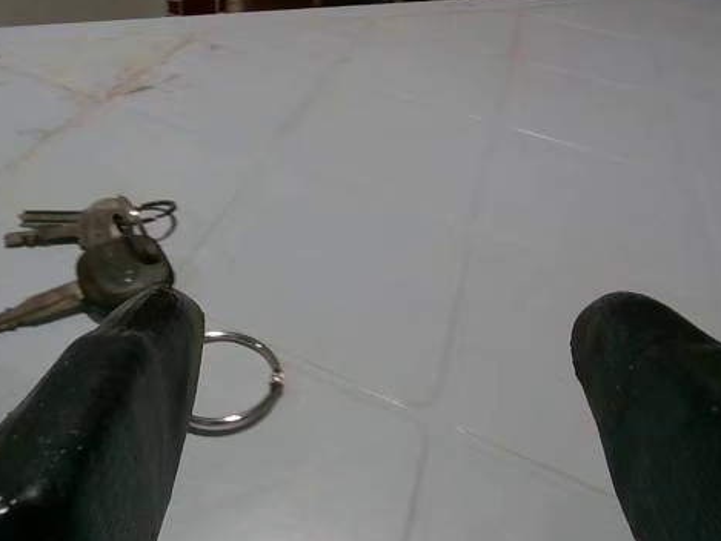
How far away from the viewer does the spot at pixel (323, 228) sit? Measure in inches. 11.1 in
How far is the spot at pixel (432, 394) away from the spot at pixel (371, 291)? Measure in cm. 5.4 cm
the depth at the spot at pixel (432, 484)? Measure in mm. 190 mm
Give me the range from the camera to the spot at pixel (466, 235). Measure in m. 0.291 m
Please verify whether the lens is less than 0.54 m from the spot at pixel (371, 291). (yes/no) Yes
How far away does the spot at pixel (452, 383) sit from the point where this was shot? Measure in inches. 8.7 in
